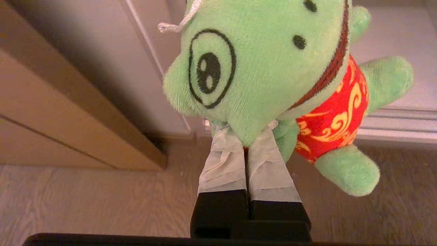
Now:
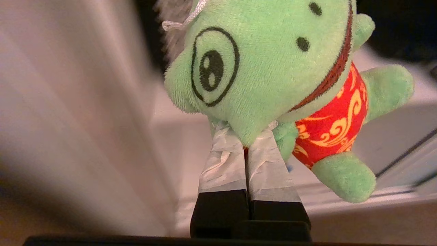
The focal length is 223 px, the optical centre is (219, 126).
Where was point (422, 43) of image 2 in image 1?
out of view
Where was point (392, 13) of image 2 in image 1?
out of view
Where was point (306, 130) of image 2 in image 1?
moved
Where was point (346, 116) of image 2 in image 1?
moved
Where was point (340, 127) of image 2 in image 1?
moved
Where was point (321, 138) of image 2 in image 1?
moved
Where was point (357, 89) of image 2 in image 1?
moved
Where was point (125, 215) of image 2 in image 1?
[140, 81]
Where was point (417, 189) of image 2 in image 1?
out of view
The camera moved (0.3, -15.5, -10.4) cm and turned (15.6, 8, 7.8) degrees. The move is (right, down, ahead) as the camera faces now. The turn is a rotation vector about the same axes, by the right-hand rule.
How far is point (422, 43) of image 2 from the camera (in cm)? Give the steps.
Match in image 1: out of view, so can't triangulate
Estimated depth ≈ 50.7 cm
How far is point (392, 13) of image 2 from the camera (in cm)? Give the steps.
Match in image 1: out of view, so can't triangulate
Estimated depth ≈ 55.1 cm
